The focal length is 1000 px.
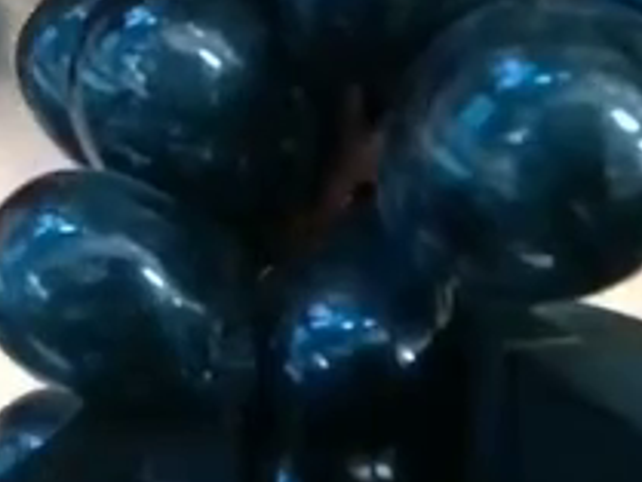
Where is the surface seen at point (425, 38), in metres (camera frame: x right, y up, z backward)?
(0.008, 0.017, -0.082)

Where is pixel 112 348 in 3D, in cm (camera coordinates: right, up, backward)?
(-1.6, -0.8, -7.4)

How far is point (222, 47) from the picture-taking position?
8.2cm

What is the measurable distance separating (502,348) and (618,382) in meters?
0.01

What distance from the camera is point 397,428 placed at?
0.08m

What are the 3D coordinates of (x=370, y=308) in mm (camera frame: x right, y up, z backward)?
(4, -5, -79)

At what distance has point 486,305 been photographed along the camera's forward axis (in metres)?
0.08

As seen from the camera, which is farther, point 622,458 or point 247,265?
point 247,265

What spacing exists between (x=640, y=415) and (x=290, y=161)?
0.04 m

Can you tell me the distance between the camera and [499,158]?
0.235 feet

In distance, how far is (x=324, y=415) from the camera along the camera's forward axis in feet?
0.26

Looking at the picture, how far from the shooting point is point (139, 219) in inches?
2.96

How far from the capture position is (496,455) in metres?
0.07

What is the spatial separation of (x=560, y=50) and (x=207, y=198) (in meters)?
0.03

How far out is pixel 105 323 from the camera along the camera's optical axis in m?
0.07

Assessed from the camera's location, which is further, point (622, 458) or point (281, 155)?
point (281, 155)

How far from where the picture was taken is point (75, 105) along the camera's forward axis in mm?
87

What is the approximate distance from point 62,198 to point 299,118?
0.02 meters

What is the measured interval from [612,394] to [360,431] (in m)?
0.02

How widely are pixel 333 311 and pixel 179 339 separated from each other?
0.01m

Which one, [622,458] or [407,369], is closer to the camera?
[622,458]
